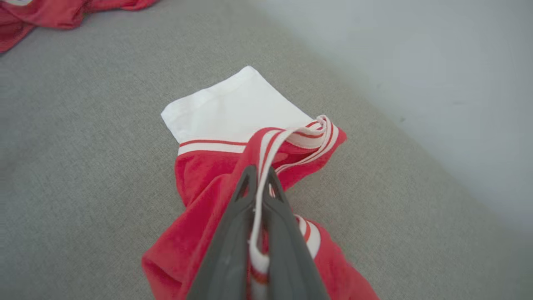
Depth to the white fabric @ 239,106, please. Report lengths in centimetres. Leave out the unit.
23

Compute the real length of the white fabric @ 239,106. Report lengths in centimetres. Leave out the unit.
13

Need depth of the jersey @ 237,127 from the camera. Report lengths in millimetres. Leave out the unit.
218

